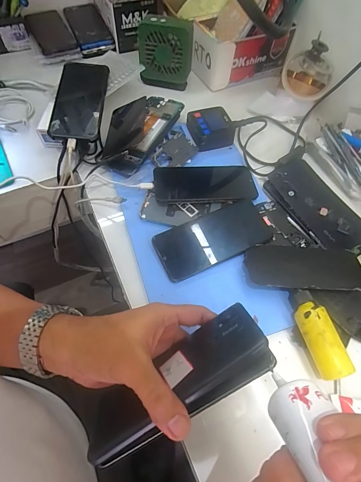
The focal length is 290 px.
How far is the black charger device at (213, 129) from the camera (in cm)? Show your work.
Edge pixels: (189, 133), (233, 123)
True size across the line of sight ≈ 7.8 cm
Size in the image = √((233 − 189)² + (133 − 123)²) = 45 px
Depth = focal length × true size ÷ size in the image = 290 × 7.8 ÷ 45 = 50.3 cm
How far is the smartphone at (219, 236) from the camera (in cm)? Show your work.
Edge pixels: (160, 262), (261, 216)
True size across the line of sight ≈ 15.3 cm
Size in the image = √((261 − 160)² + (262 − 216)²) = 111 px
Depth = focal length × true size ÷ size in the image = 290 × 15.3 ÷ 111 = 40.0 cm
